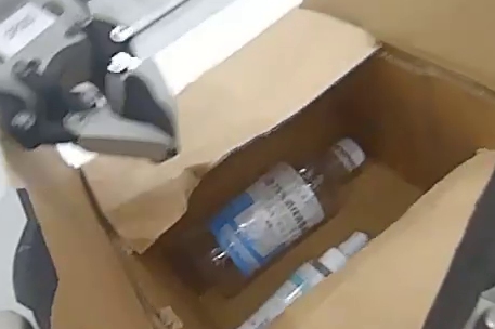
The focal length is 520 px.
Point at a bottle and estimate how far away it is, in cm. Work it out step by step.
Position in the image: (288, 201)
Endpoints: (251, 185), (294, 242)
Size in the image = sqrt((294 - 251)**2 + (242 - 185)**2) = 71 px
Actual size ~ 6.0 cm
Distance = focal length * actual size / size in the image = 520 * 6.0 / 71 = 43.9 cm
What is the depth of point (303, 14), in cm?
42.3
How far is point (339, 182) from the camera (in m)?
0.463
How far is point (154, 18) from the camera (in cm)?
223.2
